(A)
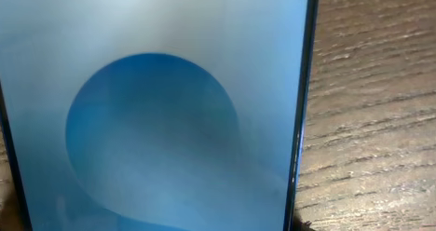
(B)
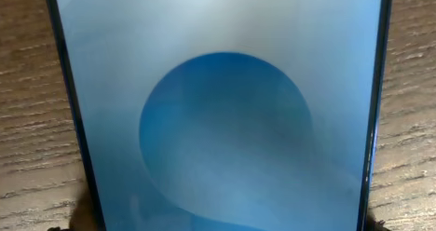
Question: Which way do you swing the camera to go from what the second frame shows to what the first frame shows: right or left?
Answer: right

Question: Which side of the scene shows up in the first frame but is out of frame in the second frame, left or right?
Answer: right

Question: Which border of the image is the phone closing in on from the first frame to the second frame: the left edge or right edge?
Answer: right edge

